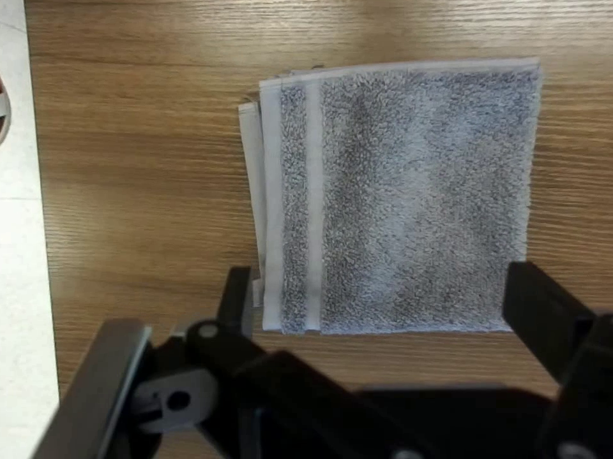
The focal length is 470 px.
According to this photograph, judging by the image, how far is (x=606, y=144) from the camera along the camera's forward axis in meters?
0.287

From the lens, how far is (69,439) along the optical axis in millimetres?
80

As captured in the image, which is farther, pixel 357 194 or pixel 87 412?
pixel 357 194

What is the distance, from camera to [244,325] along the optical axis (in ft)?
0.428

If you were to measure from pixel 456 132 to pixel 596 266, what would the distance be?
0.437ft

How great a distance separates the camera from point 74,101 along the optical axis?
320mm

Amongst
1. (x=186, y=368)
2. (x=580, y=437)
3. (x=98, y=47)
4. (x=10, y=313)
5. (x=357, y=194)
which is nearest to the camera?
(x=580, y=437)

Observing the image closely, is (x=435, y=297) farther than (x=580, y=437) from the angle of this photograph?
Yes

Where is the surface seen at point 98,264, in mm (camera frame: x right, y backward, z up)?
(-154, -345, -26)

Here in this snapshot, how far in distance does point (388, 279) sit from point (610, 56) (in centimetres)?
18.5

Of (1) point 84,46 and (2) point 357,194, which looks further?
(1) point 84,46

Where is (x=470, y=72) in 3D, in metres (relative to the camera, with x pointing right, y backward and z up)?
(0.090, -0.258, 0.086)

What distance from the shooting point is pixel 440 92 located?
0.261m

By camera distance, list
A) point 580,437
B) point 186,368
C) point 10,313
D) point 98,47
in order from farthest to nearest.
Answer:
point 10,313
point 98,47
point 186,368
point 580,437

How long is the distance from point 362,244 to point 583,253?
0.148m

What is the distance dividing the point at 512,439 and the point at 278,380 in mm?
42

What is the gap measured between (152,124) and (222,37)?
74 millimetres

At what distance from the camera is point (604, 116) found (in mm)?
284

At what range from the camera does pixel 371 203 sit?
270mm

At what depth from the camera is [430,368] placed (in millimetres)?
332

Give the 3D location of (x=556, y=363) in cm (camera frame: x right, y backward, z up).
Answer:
(7.0, -13.1, -3.7)

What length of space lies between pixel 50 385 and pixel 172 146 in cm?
114.7

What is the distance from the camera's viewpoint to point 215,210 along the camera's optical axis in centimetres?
32.4
